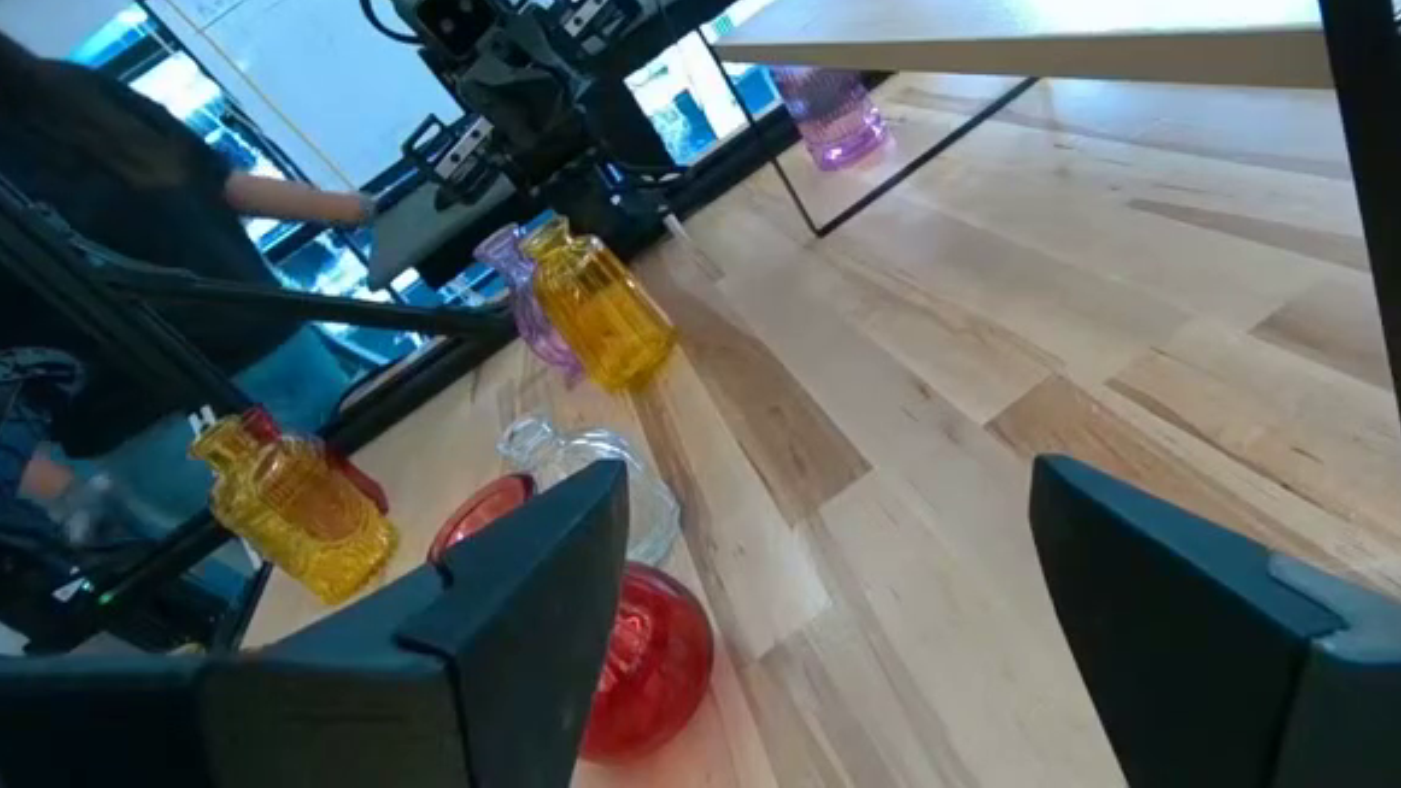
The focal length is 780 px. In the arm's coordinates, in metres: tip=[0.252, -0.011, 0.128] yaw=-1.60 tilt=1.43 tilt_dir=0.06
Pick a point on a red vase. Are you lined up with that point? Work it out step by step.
Red vase: pixel (657, 668)
Spot straight below the gripper: below the image
Gap right in the image ≈ -0.119 m
Gap up in the image ≈ 0.093 m
Image right, in the arm's axes = (cos(yaw), sin(yaw)) = (cos(-1.60), sin(-1.60)) = (-0.029, -1.000)
Image up, in the arm's axes = (-sin(yaw), cos(yaw)) = (1.000, -0.029)
Move = gap right * image right + gap up * image up = -0.119 * (-0.029, -1.000) + 0.093 * (1.000, -0.029) = (0.096, 0.116) m
New position = tip + move = (0.252, -0.011) + (0.096, 0.116) = (0.348, 0.105) m
Length of the move = sqrt(0.096^2 + 0.116^2) = 0.151 m
Lined up (within 0.02 m)? 0.151 >= 0.02, so no
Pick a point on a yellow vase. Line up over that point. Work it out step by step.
Yellow vase: pixel (608, 319)
Spot straight below the gripper: below the image
Gap right in the image ≈ -0.177 m
Gap up in the image ≈ 0.364 m
Image right, in the arm's axes = (cos(yaw), sin(yaw)) = (cos(-1.60), sin(-1.60)) = (-0.029, -1.000)
Image up, in the arm's axes = (-sin(yaw), cos(yaw)) = (1.000, -0.029)
Move = gap right * image right + gap up * image up = -0.177 * (-0.029, -1.000) + 0.364 * (1.000, -0.029) = (0.369, 0.166) m
New position = tip + move = (0.252, -0.011) + (0.369, 0.166) = (0.621, 0.155) m
Length of the move = sqrt(0.369^2 + 0.166^2) = 0.405 m
Lined up to begin with (within 0.02 m)? 0.405 >= 0.02, so no
